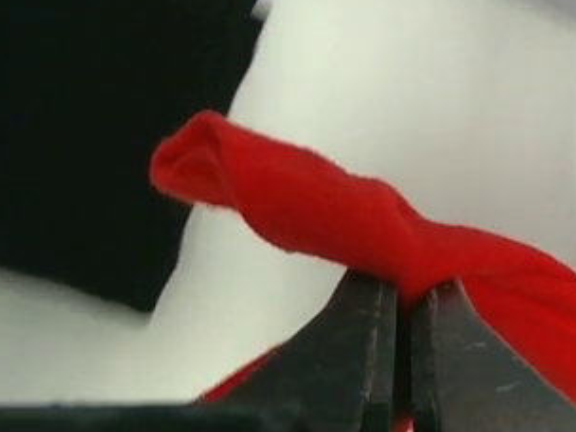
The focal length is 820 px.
Estimate depth: pixel [90, 224]. (Unit: centimeters)
Answer:
46.2cm.
Estimate depth: pixel [186, 281]. (Unit: centimeters)
Answer:
48.8cm.
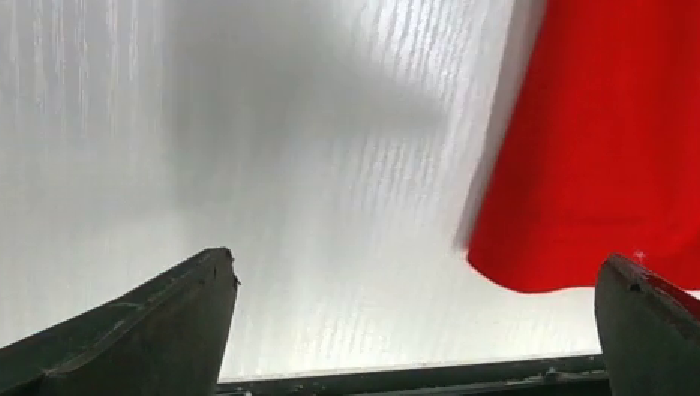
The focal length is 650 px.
Estimate depth: pixel [195, 323]. (Unit: centimeters)
Answer:
12.9cm.
Estimate depth: pixel [448, 78]. (Unit: centimeters)
Answer:
17.5cm.
